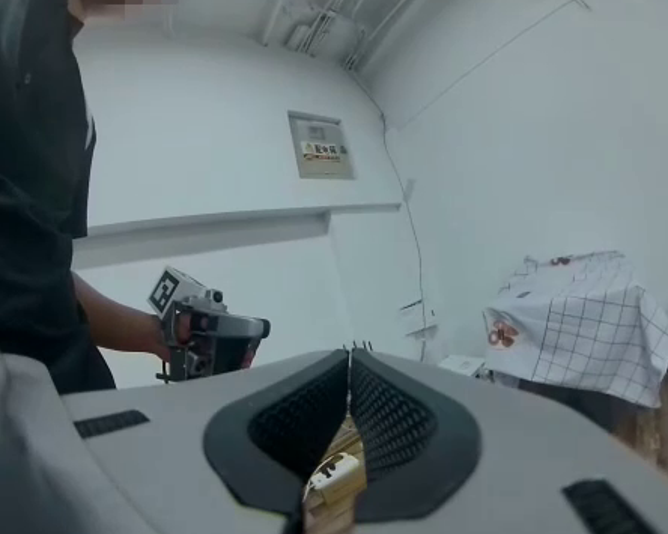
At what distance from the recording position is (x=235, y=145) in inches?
46.33

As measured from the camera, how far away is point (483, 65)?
3.159 ft

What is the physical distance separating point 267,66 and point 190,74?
586 mm

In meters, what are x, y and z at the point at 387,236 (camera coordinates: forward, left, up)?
(1.672, -0.403, 0.225)

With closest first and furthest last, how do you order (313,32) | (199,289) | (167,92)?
(199,289) → (167,92) → (313,32)

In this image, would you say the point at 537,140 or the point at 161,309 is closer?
the point at 161,309

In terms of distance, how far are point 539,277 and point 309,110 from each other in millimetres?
1838

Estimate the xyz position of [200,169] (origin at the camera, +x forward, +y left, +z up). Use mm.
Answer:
(1071, 723, 502)

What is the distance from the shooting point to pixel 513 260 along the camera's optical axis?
1183 millimetres

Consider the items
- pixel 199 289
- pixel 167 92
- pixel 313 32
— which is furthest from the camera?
pixel 313 32

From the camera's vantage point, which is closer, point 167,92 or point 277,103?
point 167,92

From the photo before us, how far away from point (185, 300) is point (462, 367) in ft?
4.960

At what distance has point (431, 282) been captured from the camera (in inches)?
69.12

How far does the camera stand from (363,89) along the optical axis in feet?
5.901

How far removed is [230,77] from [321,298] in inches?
64.38

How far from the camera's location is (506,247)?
1212 mm

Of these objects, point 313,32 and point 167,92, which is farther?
point 313,32

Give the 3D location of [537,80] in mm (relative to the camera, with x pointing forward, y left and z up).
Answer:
(743, -1165, 1055)

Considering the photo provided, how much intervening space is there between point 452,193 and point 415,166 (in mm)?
403

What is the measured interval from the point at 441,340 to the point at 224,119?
7.343 feet

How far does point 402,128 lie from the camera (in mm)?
1664

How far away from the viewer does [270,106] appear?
1.314 m

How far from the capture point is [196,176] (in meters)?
1.056
